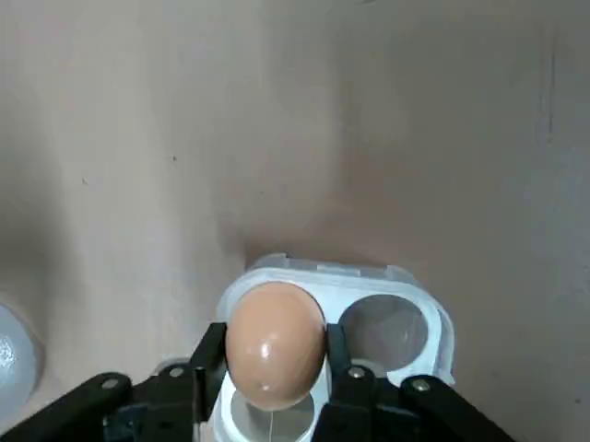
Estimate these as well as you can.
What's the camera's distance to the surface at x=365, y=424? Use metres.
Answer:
Close to 0.078 m.
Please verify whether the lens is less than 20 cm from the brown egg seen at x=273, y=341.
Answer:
Yes
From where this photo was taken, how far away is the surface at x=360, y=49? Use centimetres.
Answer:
16.3 cm from the camera.
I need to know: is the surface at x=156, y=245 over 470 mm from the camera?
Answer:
No
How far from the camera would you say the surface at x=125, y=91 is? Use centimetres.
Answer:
About 17.5 cm from the camera.
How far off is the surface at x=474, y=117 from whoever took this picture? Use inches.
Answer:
6.5 in, roughly.
